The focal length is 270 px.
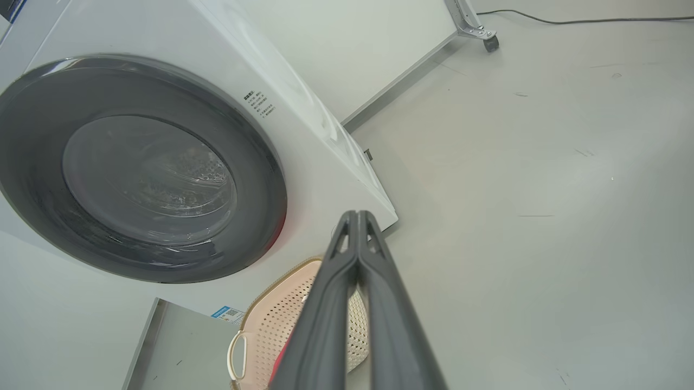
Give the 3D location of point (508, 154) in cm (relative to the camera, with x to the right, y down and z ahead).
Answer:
(36.9, -9.1, 60.0)

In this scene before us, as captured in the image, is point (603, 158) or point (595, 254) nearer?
point (595, 254)

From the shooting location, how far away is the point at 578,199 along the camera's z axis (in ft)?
1.483

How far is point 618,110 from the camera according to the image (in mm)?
499

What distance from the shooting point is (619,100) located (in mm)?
510

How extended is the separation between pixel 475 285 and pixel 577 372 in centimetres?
17.6

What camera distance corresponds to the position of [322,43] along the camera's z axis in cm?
89.1

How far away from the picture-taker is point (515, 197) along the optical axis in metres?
0.530

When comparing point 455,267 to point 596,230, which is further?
point 455,267

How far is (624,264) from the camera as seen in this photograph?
0.356 meters

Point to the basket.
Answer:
[282,319]

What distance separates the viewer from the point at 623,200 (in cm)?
40.4

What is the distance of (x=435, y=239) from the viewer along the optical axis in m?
0.586

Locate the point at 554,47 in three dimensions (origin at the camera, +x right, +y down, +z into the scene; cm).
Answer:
(58.2, -41.1, 71.9)

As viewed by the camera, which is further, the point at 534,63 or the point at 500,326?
the point at 534,63

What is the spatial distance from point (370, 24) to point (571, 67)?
59.6 centimetres

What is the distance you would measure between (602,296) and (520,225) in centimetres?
16.5

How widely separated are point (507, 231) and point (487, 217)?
0.176 feet
